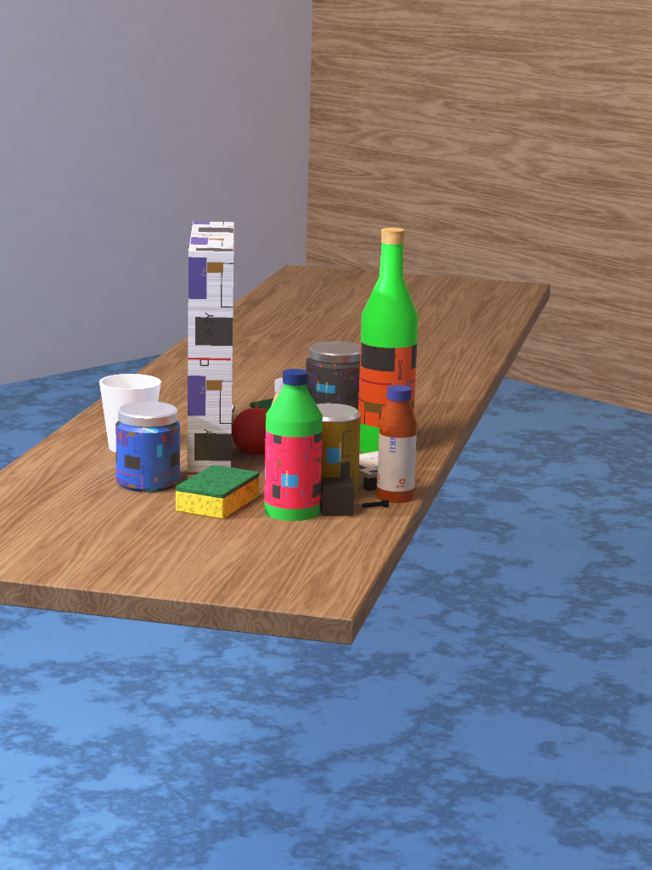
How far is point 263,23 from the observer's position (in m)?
6.55

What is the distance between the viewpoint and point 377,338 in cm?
239.8

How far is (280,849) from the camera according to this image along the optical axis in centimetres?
313.0

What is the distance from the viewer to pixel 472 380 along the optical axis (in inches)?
112.21

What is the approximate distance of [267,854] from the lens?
311.2cm

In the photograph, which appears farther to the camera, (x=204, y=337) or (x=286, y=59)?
(x=286, y=59)

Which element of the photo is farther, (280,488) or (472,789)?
(472,789)

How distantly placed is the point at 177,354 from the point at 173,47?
139.65 inches

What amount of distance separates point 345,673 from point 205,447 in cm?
164.1

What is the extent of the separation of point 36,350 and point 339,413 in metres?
4.05

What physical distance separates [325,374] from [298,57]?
4.38 metres

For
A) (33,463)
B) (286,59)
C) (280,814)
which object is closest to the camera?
(33,463)

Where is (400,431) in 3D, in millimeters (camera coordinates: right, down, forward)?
(91, -5, 2222)

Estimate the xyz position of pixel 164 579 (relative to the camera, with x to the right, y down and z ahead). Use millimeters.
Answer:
(-176, 157, 1974)

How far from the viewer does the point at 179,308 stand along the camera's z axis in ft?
21.53

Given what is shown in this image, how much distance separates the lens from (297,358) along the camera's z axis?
295.3 cm

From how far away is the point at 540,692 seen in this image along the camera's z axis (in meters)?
3.79

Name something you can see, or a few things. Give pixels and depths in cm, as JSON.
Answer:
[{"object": "sponge", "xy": [216, 491], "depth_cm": 216.9}, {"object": "cube", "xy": [337, 496], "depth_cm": 218.7}]
